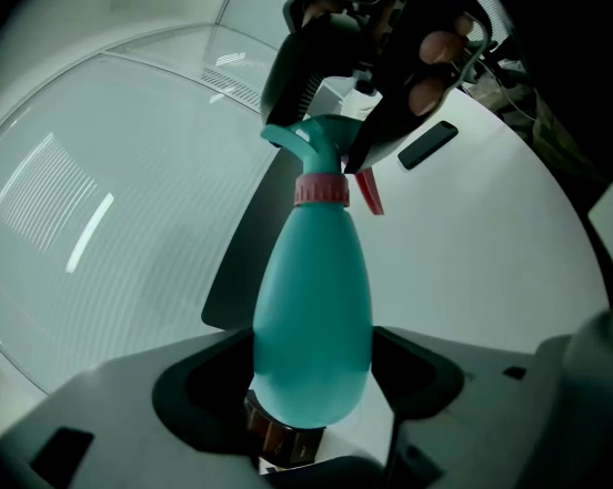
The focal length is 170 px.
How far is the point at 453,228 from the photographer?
207 mm

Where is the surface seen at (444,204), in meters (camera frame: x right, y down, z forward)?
(0.236, -0.070, 0.233)

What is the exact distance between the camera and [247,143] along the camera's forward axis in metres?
0.585

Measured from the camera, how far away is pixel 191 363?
41 millimetres

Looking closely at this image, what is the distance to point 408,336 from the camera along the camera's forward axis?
0.060m

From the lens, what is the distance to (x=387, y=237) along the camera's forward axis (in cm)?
32.2

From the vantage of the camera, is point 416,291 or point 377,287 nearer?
point 416,291

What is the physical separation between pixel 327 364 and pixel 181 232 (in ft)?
1.611

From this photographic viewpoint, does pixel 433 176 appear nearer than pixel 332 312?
No

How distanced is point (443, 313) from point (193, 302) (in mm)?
512

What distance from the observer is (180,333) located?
0.327m

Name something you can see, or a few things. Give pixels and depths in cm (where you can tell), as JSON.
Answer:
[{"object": "pink collar", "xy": [321, 191], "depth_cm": 6.6}, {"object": "red trigger", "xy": [368, 191]}]

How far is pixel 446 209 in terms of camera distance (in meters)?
0.227

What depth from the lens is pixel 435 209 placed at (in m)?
0.246

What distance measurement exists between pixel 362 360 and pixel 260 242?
0.432 m

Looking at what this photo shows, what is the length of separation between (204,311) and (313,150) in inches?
15.88

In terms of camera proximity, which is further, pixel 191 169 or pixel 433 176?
pixel 191 169

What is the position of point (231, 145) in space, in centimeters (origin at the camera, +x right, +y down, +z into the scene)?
(-28.0, -36.8, 54.5)
